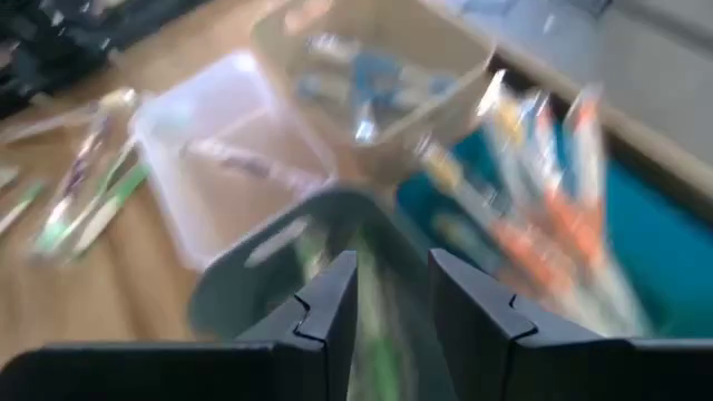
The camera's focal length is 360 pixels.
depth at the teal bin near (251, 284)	10.2 inches
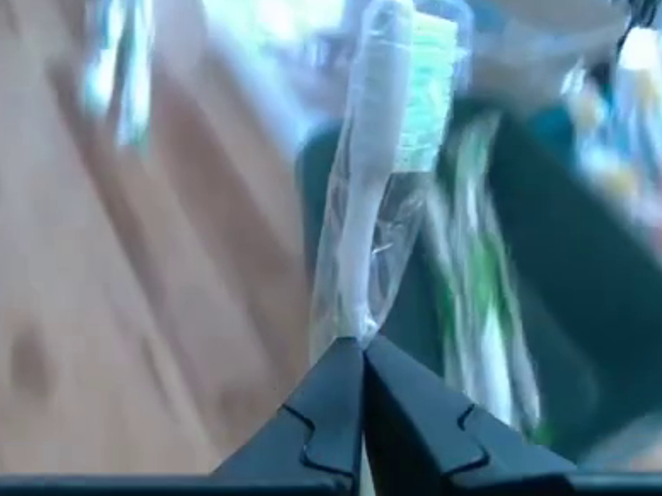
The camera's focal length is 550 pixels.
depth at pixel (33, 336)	11.1 inches
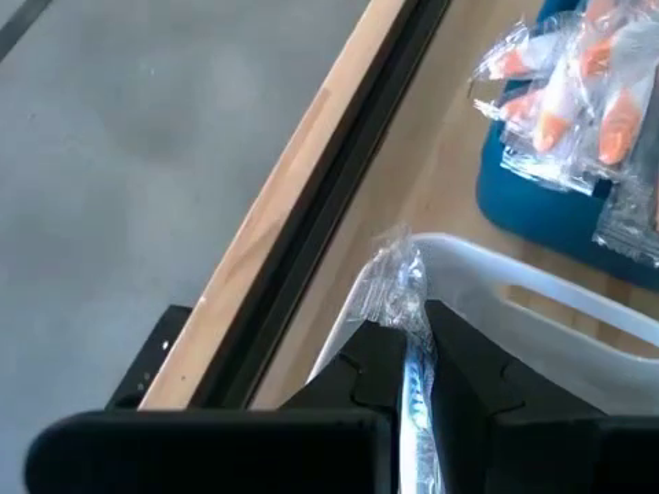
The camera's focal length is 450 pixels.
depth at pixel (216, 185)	46.4 inches
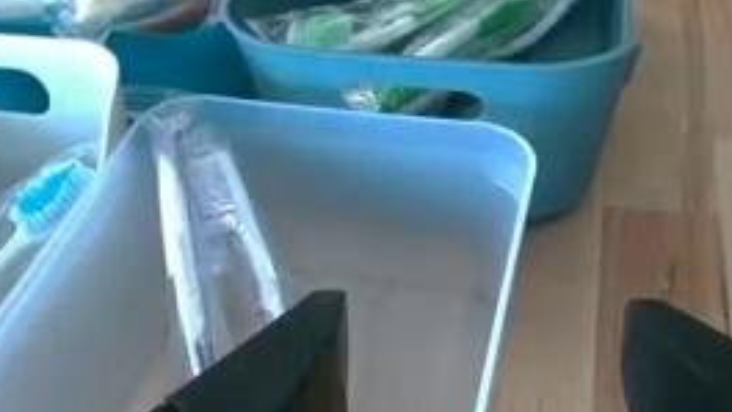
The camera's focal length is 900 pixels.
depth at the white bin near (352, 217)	12.2 inches
